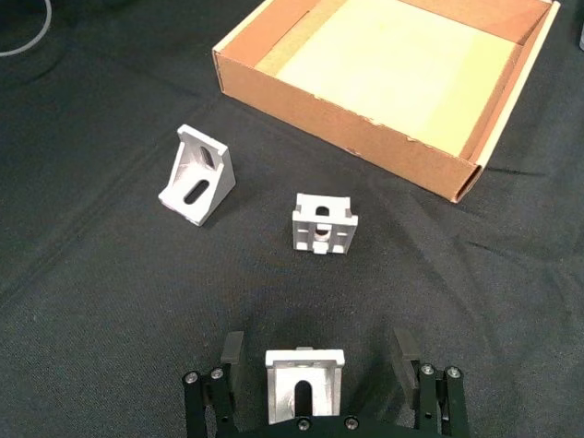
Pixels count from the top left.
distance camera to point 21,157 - 26.0 centimetres
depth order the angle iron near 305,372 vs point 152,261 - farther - point 152,261
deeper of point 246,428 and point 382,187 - point 382,187
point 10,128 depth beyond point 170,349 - 7.0 centimetres
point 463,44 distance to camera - 32.9 centimetres
